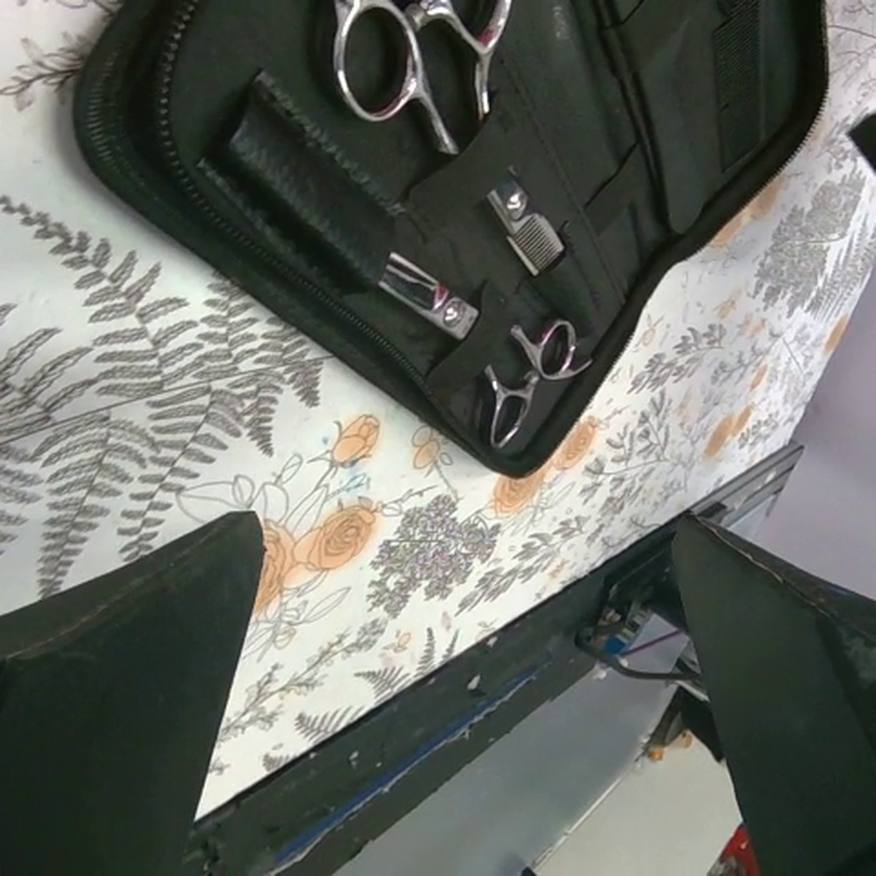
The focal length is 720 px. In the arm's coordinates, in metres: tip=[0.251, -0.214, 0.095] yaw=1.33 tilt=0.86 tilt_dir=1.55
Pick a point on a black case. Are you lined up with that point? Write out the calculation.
Black case: at (645, 117)
Going straight down, the gripper lands at: (250, 386)
Error right in the image ≈ 0.151 m
Error up in the image ≈ 0.039 m
Image right, in the arm's axes = (cos(yaw), sin(yaw)) = (cos(1.33), sin(1.33)) = (0.238, 0.971)
Image up, in the arm's axes = (-sin(yaw), cos(yaw)) = (-0.971, 0.238)
Move = error right · image right + error up · image up = 0.151 · (0.238, 0.971) + 0.039 · (-0.971, 0.238) = (-0.002, 0.156) m
Target = tip + move = (0.251, -0.214) + (-0.002, 0.156) = (0.249, -0.058) m
Length of the move = √((-0.002)² + 0.156²) = 0.156 m
Lined up (within 0.02 m)? 0.156 ≥ 0.02, so no
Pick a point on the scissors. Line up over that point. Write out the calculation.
Scissors: at (552, 354)
Going straight down, the gripper lands at: (250, 386)
Error right in the image ≈ 0.117 m
Error up in the image ≈ -0.042 m, ignoring height (the point only appears above the landing spot because of the viewpoint)
Image right, in the arm's axes = (cos(yaw), sin(yaw)) = (cos(1.33), sin(1.33)) = (0.238, 0.971)
Image up, in the arm's axes = (-sin(yaw), cos(yaw)) = (-0.971, 0.238)
Move = error right · image right + error up · image up = 0.117 · (0.238, 0.971) + (-0.042) · (-0.971, 0.238) = (0.069, 0.104) m
Target = tip + move = (0.251, -0.214) + (0.069, 0.104) = (0.320, -0.110) m
Length of the move = √(0.069² + 0.104²) = 0.125 m
Already lined up (within 0.02 m)? 0.125 ≥ 0.02, so no
